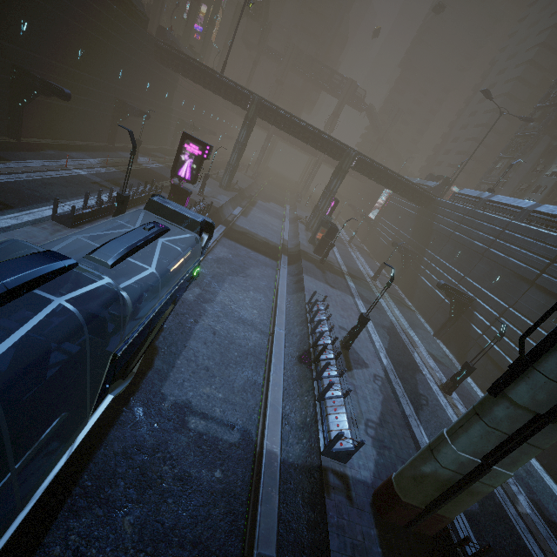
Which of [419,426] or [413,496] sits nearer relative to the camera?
[413,496]

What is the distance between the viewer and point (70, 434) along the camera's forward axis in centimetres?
522

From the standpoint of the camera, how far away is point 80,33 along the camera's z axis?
73.5ft

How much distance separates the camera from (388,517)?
341 inches

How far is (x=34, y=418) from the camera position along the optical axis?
4.02 m

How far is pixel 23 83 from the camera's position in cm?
1895

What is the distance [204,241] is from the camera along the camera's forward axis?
11398 mm

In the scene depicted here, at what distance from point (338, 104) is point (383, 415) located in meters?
79.2

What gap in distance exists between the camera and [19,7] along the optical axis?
17781mm

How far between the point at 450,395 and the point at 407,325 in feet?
28.6

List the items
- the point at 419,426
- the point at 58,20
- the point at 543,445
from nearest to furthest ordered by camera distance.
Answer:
the point at 543,445 < the point at 419,426 < the point at 58,20

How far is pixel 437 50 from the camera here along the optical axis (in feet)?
258

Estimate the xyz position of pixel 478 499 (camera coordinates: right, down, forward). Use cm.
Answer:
(586, 647, 816)

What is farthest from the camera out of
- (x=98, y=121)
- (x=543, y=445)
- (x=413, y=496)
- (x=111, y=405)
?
(x=98, y=121)

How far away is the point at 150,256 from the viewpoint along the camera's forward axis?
10.7 meters

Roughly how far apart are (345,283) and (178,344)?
19080 mm

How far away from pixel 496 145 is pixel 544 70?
1466cm

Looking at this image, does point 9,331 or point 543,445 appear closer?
point 9,331

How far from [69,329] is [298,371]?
33.8ft

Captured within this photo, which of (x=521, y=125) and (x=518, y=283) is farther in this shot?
(x=521, y=125)

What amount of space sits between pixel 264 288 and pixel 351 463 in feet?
43.2

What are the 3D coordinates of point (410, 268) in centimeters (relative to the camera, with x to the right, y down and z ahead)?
(1701, -129, 3594)

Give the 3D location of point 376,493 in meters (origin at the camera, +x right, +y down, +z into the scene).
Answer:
(3.21, 7.02, 9.12)
